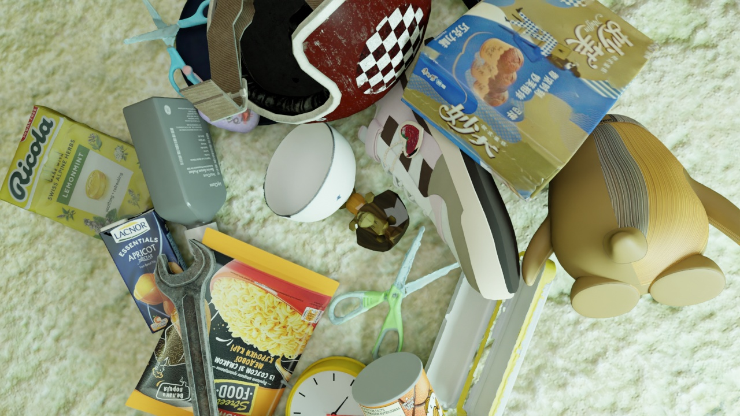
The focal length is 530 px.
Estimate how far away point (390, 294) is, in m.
0.592
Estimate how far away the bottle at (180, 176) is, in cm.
59.6
